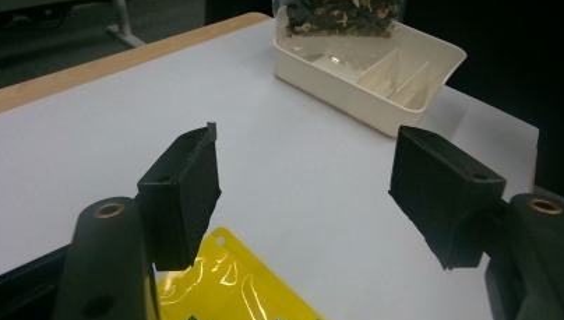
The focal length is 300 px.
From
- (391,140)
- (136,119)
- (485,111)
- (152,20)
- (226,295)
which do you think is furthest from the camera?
(152,20)

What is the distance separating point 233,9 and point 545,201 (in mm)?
1601

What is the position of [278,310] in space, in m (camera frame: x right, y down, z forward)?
(-0.003, 0.106, 0.212)

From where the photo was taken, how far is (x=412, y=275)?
0.860 ft

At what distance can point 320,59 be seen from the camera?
1.576 ft

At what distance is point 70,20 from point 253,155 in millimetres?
2058

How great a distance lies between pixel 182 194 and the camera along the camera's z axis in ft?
0.248

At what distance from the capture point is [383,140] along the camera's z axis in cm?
39.1

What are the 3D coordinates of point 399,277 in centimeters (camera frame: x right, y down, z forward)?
(10.2, 10.2, 25.9)

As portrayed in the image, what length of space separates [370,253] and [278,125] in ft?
0.616

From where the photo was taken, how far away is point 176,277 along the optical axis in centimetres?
21.7

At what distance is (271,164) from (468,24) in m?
0.751

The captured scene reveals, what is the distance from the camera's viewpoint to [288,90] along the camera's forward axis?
17.24 inches

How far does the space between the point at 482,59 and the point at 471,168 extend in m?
0.922

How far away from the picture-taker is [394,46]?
0.448m

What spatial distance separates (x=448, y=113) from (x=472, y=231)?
0.448 m

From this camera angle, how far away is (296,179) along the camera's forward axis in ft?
1.049

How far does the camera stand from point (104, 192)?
27.2 cm

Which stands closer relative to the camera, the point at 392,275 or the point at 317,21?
the point at 392,275

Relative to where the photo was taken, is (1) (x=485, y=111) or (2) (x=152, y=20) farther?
(2) (x=152, y=20)

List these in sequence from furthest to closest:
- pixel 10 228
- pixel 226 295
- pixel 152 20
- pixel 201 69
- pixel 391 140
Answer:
pixel 152 20, pixel 201 69, pixel 391 140, pixel 10 228, pixel 226 295

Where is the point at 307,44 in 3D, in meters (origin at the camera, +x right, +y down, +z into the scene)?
(0.037, -0.168, 0.441)
